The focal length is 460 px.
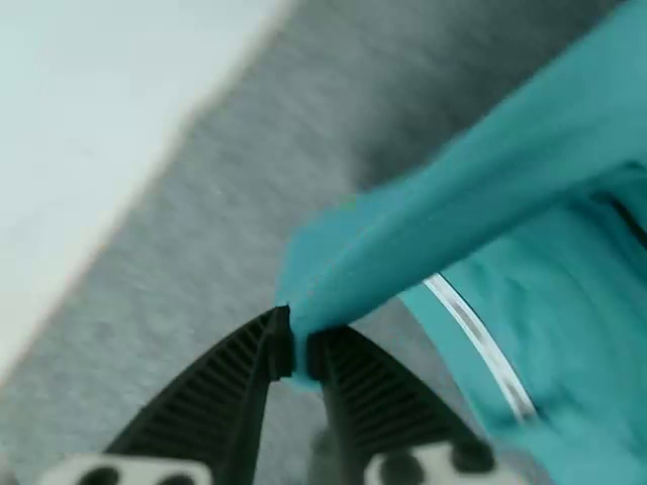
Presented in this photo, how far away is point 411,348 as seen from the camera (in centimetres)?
25.0

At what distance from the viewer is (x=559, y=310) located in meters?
0.201

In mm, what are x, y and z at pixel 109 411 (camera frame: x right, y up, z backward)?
(-172, -136, -371)

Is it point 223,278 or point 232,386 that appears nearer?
point 232,386

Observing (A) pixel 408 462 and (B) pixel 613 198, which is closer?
(A) pixel 408 462

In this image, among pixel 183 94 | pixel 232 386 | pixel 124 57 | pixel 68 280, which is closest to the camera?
pixel 232 386

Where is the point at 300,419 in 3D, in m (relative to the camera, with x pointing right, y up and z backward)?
(-0.013, -0.110, -0.284)

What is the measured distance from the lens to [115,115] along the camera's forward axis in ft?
1.008

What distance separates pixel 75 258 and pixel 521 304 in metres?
0.348

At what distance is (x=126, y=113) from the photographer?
0.310 metres

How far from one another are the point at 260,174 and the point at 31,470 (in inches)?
14.57

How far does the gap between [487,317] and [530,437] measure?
0.055 meters

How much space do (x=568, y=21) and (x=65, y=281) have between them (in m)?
0.412

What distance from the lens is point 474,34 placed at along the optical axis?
23.8 centimetres

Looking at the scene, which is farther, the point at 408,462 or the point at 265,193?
the point at 265,193

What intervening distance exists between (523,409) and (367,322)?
0.090 metres

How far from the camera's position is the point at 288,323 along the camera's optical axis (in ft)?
0.410

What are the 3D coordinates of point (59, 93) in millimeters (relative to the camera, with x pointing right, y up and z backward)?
(-158, 90, -275)

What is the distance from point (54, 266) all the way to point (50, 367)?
9.8 centimetres

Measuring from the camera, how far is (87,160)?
0.323m

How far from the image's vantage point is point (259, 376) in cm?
10.5

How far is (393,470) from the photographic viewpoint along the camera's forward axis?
0.073 metres

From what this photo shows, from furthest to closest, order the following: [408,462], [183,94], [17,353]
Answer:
[17,353] > [183,94] > [408,462]
